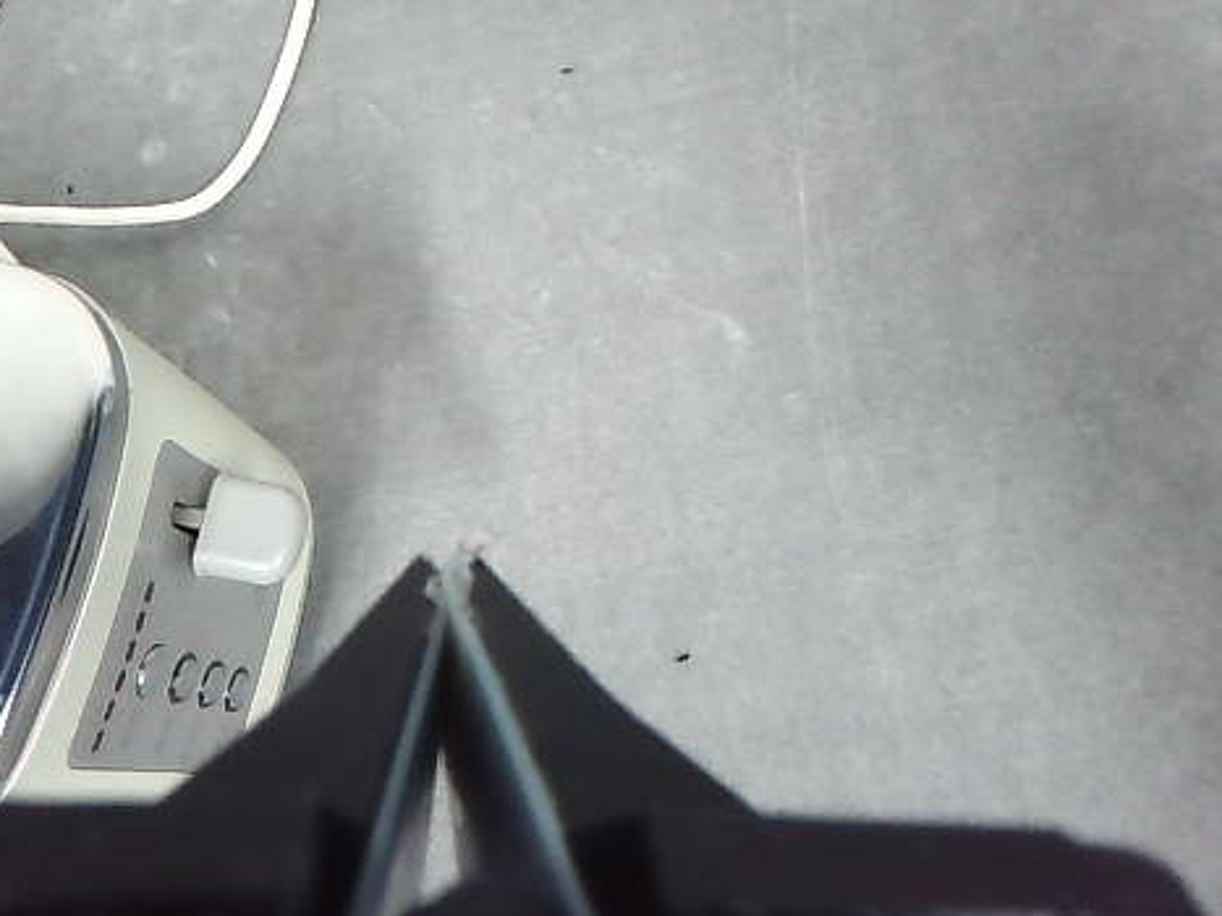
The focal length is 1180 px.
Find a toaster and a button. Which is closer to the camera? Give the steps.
Toaster: pixel (3, 569), depth ~ 27.7 cm
Button: pixel (249, 529), depth ~ 31.5 cm
Depths: 27.7 < 31.5
Answer: toaster
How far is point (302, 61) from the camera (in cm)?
53.4
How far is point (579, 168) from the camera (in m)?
0.49
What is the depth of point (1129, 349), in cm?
42.5
